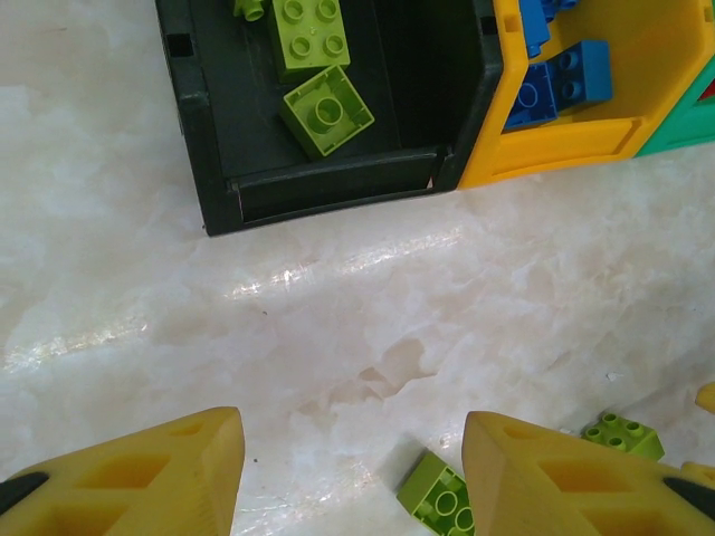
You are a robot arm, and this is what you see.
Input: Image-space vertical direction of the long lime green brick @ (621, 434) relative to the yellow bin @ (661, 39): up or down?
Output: down
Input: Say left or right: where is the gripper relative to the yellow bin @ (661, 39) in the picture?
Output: left
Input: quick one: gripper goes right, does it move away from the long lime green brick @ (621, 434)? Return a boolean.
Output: false
